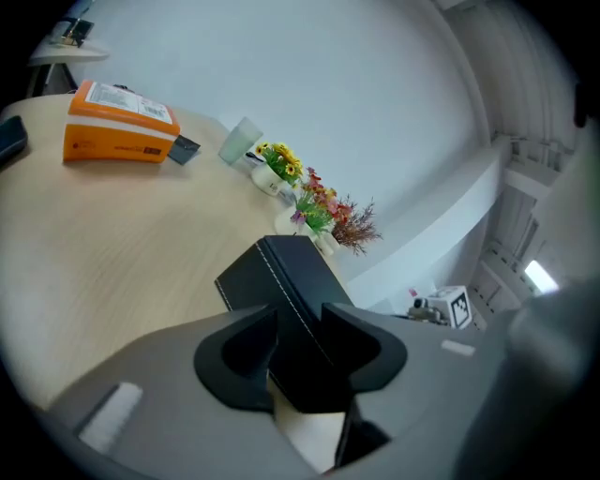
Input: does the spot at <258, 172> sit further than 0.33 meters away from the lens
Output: Yes
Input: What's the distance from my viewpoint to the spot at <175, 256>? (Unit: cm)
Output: Roughly 12.7 centimeters
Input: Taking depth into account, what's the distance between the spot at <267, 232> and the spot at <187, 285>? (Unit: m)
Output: Roughly 0.223 meters
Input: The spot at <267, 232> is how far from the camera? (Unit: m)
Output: Roughly 0.330 meters
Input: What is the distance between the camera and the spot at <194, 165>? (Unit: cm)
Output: Roughly 23.7 centimeters
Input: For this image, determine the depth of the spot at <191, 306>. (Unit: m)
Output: Roughly 0.113 meters
